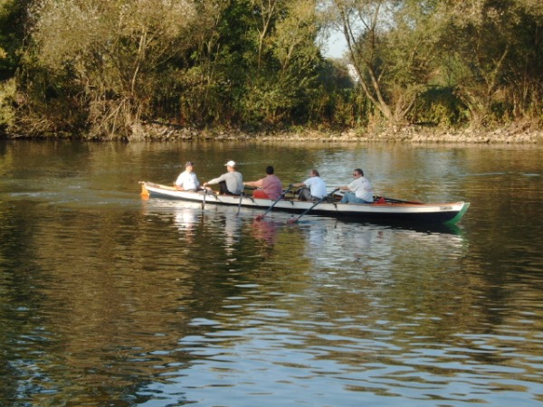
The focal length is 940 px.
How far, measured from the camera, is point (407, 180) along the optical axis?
128ft

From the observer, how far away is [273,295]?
1697 centimetres

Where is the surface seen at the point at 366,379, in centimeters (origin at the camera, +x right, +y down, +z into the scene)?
(121, 223, 1184)

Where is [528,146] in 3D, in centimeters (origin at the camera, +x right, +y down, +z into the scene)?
(1593, -351, 5812)

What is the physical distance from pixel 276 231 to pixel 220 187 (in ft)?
18.6

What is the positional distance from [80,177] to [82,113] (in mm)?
27802

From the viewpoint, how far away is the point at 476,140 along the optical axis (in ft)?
207

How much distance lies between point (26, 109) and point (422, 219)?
44277 mm

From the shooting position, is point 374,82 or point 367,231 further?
point 374,82

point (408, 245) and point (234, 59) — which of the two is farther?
point (234, 59)

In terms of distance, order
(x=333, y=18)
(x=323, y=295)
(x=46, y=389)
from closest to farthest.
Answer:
1. (x=46, y=389)
2. (x=323, y=295)
3. (x=333, y=18)

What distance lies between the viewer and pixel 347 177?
39.8 m

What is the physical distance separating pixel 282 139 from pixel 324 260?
152 feet

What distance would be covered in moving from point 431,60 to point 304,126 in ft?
37.7

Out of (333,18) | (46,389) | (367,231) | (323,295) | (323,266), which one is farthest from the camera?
(333,18)

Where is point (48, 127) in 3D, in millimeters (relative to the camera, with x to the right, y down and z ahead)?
(-15477, -5306, 64938)

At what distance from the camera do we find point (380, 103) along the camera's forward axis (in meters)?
65.8

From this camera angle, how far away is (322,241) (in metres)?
23.7

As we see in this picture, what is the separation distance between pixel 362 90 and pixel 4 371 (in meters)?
58.2

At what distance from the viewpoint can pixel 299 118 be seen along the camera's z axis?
7069cm

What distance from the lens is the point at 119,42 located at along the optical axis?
61594mm

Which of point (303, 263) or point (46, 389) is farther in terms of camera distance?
point (303, 263)

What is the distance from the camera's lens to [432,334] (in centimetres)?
1416
